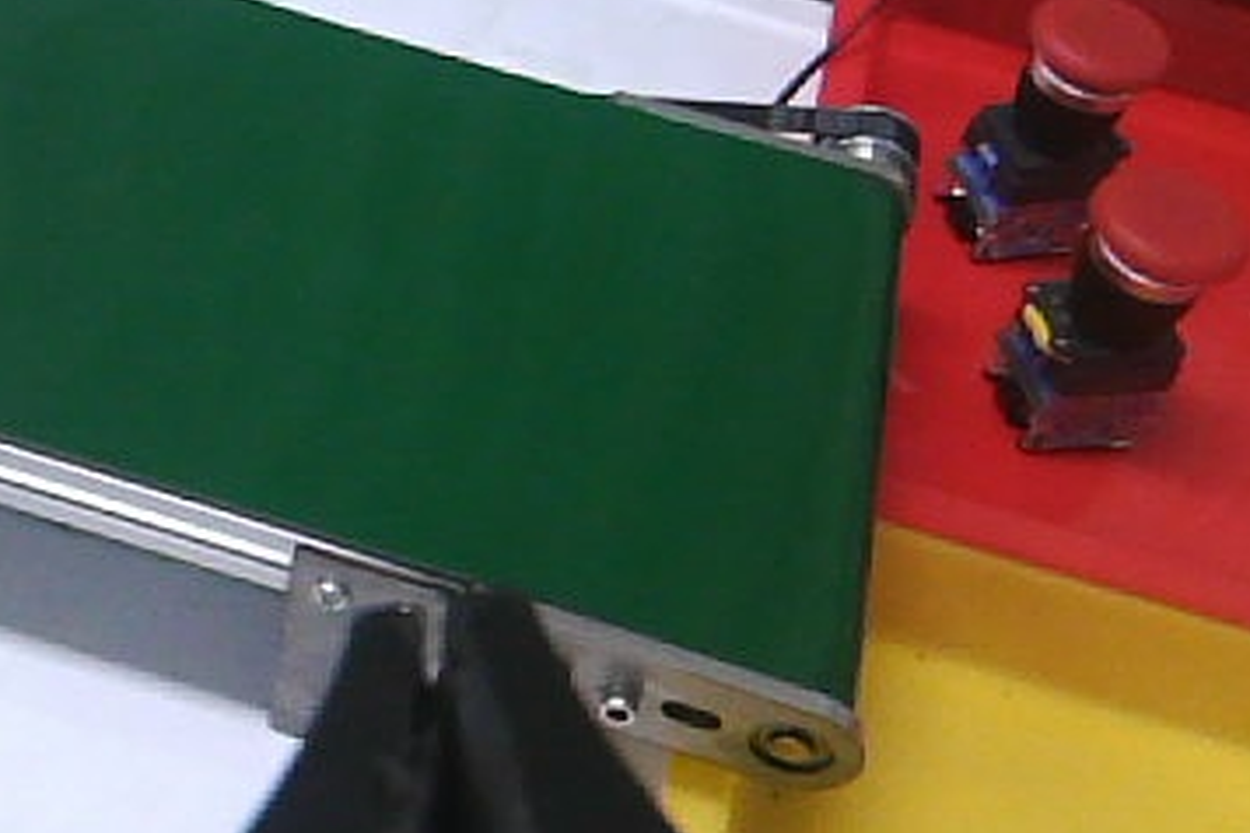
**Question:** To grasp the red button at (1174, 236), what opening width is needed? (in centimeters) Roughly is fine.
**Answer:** 4 cm

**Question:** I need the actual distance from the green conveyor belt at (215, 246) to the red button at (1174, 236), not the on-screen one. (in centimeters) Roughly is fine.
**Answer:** 23 cm

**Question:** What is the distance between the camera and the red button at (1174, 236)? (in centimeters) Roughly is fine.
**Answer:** 41 cm

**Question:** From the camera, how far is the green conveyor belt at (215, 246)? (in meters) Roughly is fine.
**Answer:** 0.38 m

